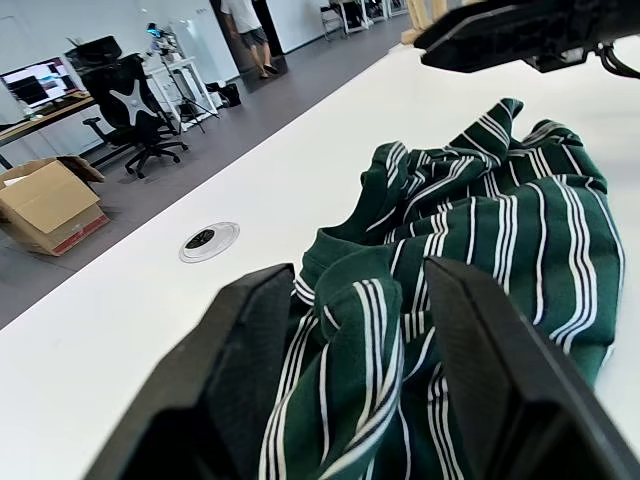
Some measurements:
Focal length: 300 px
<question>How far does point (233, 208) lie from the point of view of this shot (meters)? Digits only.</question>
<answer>0.388</answer>
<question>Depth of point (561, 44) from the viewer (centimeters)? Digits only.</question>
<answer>17.7</answer>
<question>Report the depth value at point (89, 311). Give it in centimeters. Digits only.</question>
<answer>30.7</answer>
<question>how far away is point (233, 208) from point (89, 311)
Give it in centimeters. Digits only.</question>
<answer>18.6</answer>
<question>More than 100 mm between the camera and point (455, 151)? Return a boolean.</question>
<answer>true</answer>
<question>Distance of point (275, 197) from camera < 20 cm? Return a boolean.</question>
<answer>false</answer>
